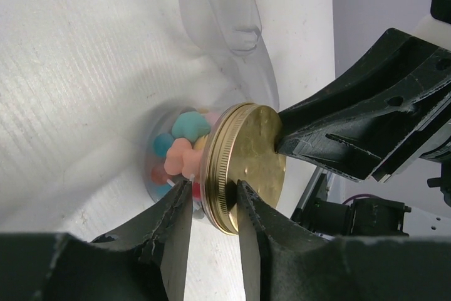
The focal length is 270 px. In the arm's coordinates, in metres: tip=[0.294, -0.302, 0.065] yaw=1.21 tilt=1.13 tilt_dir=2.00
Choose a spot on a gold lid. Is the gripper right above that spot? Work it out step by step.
Gold lid: pixel (256, 151)
Where the gripper would land: (154, 173)
Error right in the picture ≈ 0.023 m
Error up in the picture ≈ 0.017 m
Picture right, in the arm's axes = (cos(yaw), sin(yaw)) = (cos(1.21), sin(1.21)) = (0.353, 0.936)
Picture up, in the arm's axes = (-sin(yaw), cos(yaw)) = (-0.936, 0.353)
Move = error right · picture right + error up · picture up = 0.023 · (0.353, 0.936) + 0.017 · (-0.936, 0.353) = (-0.008, 0.028) m
Target = tip + move = (0.294, -0.302) + (-0.008, 0.028) = (0.286, -0.274) m
Distance to move = √((-0.008)² + 0.028²) = 0.029 m
Lined up (within 0.02 m)? 0.029 ≥ 0.02, so no
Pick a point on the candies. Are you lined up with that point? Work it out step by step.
Candies: pixel (188, 127)
Where the gripper would land: (154, 173)
Error right in the picture ≈ 0.018 m
Error up in the picture ≈ 0.029 m
Picture right, in the arm's axes = (cos(yaw), sin(yaw)) = (cos(1.21), sin(1.21)) = (0.353, 0.936)
Picture up, in the arm's axes = (-sin(yaw), cos(yaw)) = (-0.936, 0.353)
Move = error right · picture right + error up · picture up = 0.018 · (0.353, 0.936) + 0.029 · (-0.936, 0.353) = (-0.021, 0.027) m
Target = tip + move = (0.294, -0.302) + (-0.021, 0.027) = (0.273, -0.275) m
Distance to move = √((-0.021)² + 0.027²) = 0.034 m
Lined up (within 0.02 m)? 0.034 ≥ 0.02, so no
